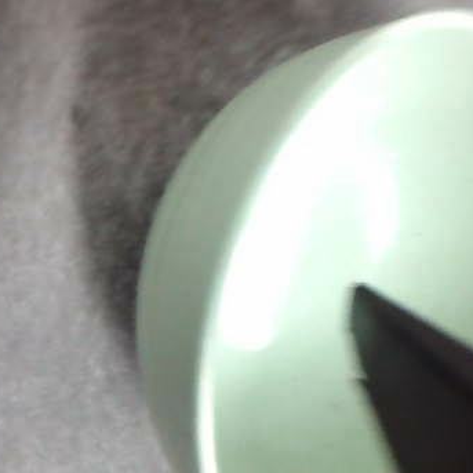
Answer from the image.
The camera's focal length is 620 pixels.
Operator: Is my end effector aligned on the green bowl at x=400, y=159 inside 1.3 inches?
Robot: no
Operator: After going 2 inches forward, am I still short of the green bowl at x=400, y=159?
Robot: yes
